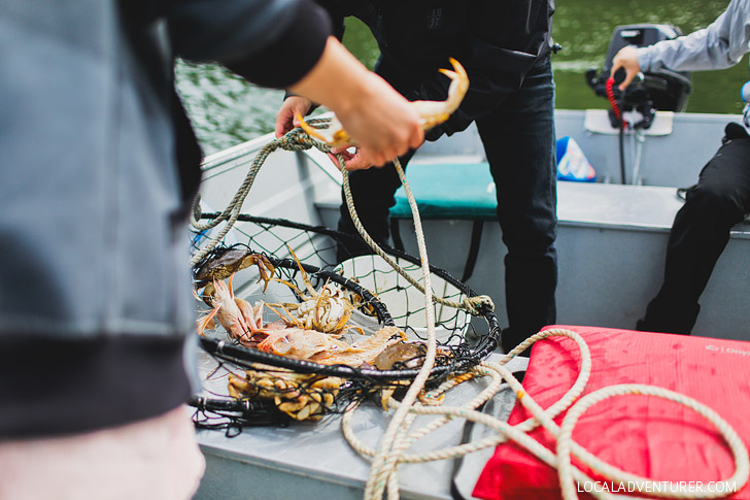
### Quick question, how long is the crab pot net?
2.5 ft

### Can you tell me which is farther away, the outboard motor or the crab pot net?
the outboard motor

